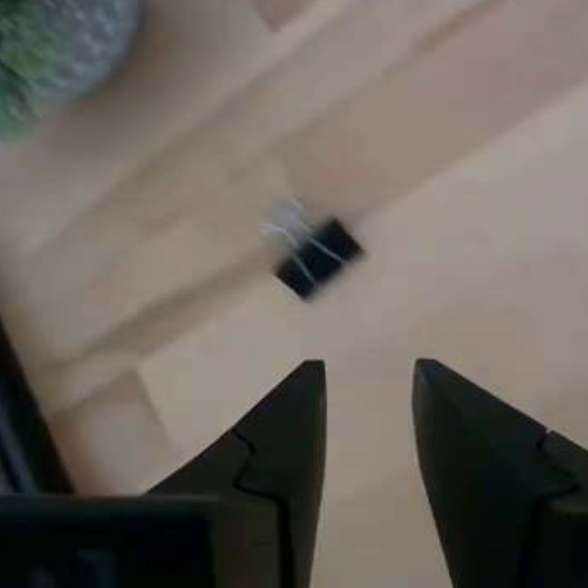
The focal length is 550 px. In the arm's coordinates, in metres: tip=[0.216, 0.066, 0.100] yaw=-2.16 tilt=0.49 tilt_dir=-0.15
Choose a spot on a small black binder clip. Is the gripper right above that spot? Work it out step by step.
Small black binder clip: at (316, 256)
Going straight down, the gripper lands at: (394, 361)
Offset right in the image ≈ -0.031 m
Offset up in the image ≈ 0.042 m
Image right, in the arm's axes = (cos(yaw), sin(yaw)) = (cos(-2.16), sin(-2.16)) = (-0.556, -0.831)
Image up, in the arm's axes = (-sin(yaw), cos(yaw)) = (0.831, -0.556)
Move = offset right * image right + offset up * image up = -0.031 * (-0.556, -0.831) + 0.042 * (0.831, -0.556) = (0.052, 0.002) m
Target = tip + move = (0.216, 0.066) + (0.052, 0.002) = (0.268, 0.068) m
Distance to move = sqrt(0.052^2 + 0.002^2) = 0.052 m
Lined up (within 0.02 m)? 0.052 >= 0.02, so no
